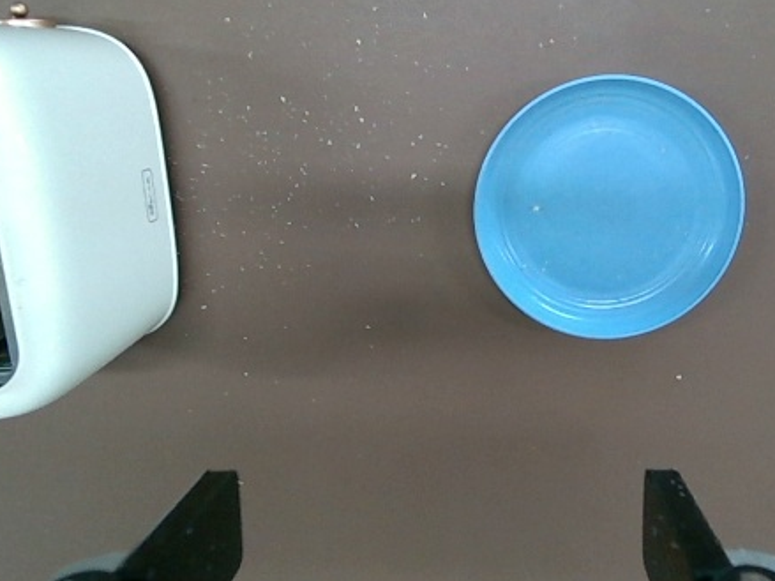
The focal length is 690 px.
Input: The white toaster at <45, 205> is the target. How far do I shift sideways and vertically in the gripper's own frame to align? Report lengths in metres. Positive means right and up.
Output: [-0.230, 0.055]
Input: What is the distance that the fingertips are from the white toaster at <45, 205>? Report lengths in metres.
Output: 0.315
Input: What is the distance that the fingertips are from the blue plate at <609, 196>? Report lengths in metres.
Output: 0.376
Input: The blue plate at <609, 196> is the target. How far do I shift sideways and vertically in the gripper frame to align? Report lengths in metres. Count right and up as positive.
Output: [0.102, 0.053]
